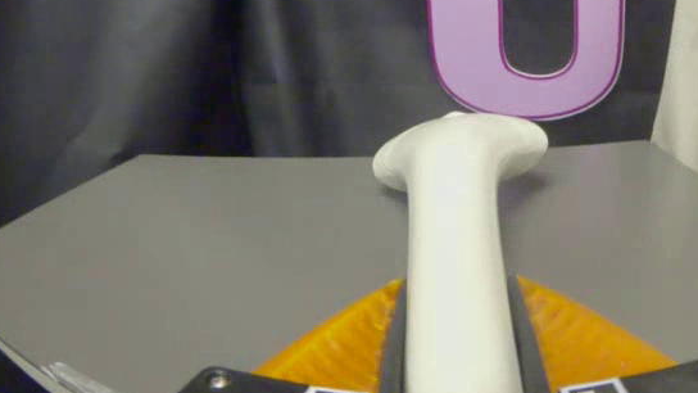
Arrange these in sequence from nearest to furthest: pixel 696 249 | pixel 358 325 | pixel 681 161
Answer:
pixel 358 325 < pixel 696 249 < pixel 681 161

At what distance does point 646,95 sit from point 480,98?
0.246m

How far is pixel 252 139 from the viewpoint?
58.8cm

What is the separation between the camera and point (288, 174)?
0.342 metres

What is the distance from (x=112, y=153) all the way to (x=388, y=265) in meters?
0.372

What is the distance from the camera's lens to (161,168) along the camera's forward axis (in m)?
0.383

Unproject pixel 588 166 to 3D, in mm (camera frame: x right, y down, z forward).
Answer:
(169, -20, 265)

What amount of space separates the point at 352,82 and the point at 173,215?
0.398 metres

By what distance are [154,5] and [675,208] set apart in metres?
0.533

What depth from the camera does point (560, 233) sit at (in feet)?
0.637

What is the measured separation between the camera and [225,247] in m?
0.232

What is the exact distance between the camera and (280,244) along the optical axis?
230mm

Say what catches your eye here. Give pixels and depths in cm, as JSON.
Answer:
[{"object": "grey table", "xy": [175, 247], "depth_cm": 23.4}]

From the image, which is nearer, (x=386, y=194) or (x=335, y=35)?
(x=386, y=194)

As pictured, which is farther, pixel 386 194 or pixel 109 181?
pixel 109 181

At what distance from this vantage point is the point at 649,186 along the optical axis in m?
0.218

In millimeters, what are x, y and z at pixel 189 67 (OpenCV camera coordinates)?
(-199, -160, 459)

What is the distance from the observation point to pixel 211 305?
179 mm
